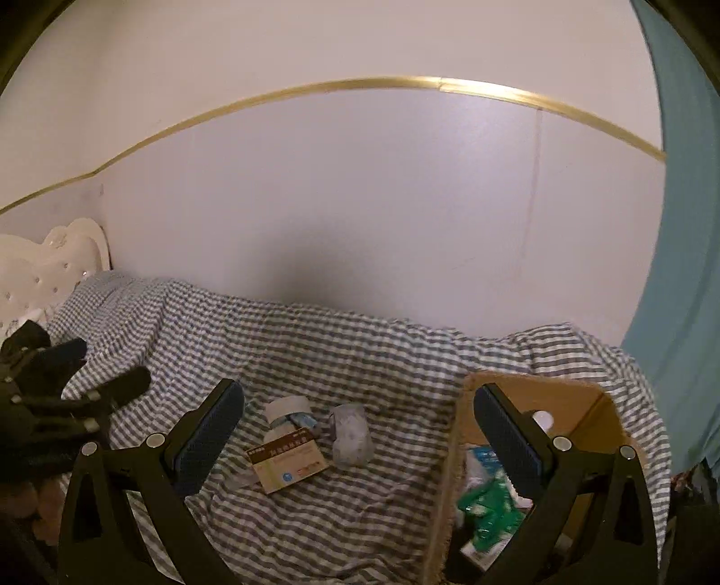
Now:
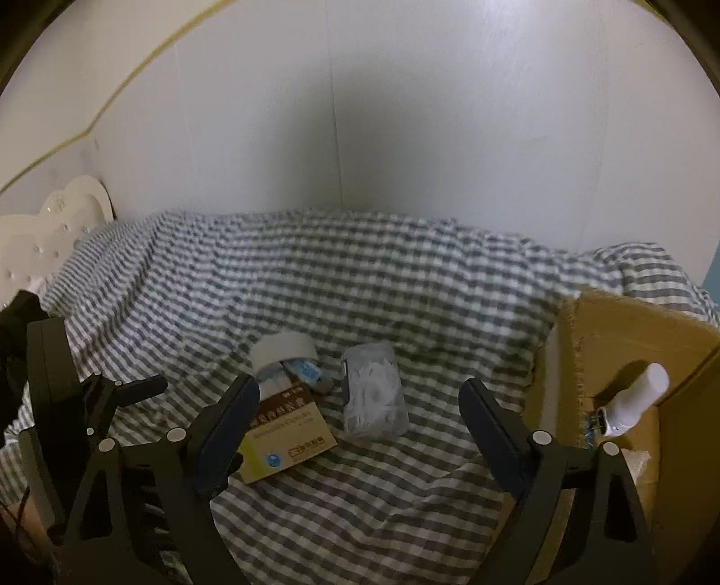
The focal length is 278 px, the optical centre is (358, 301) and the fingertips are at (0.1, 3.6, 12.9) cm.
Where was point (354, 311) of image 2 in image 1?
[336, 382]
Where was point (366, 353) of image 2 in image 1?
[344, 410]
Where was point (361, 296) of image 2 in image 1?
[341, 372]
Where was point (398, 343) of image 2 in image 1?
[366, 404]
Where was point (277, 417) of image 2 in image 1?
[289, 449]
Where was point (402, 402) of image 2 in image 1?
[369, 441]
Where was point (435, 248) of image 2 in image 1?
[392, 341]
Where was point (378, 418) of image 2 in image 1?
[354, 450]
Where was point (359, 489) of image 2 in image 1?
[343, 494]
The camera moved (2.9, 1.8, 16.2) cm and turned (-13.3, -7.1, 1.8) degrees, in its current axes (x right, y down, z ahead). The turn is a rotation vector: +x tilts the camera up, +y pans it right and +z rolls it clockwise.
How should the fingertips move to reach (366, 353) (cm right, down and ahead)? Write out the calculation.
In image 1: (344, 410)
Lens distortion: too large to triangulate
Depth ≈ 27.1 cm
Right of the camera = (x - centre x) * depth / focal length = (366 - 358) * 27.1 / 278 = 0.8 cm
Down from the camera = (y - centre y) * depth / focal length = (353 - 301) * 27.1 / 278 = 5.1 cm
From the fingertips = (right, down, depth) - fingertips = (0.8, 5.1, 27.1) - (0.1, 3.6, 12.9) = (0.7, 1.5, 14.2) cm
If I closed now, would that point be between the fingertips? no
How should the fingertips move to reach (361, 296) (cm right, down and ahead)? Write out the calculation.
In image 1: (341, 372)
Lens distortion: too large to triangulate
Depth ≈ 33.8 cm
Right of the camera = (x - centre x) * depth / focal length = (361 - 358) * 33.8 / 278 = 0.4 cm
Down from the camera = (y - centre y) * depth / focal length = (296 - 301) * 33.8 / 278 = -0.6 cm
From the fingertips = (right, down, depth) - fingertips = (0.4, -0.6, 33.8) - (0.1, 3.6, 12.9) = (0.3, -4.2, 20.9) cm
If I closed now, would that point be between the fingertips? no
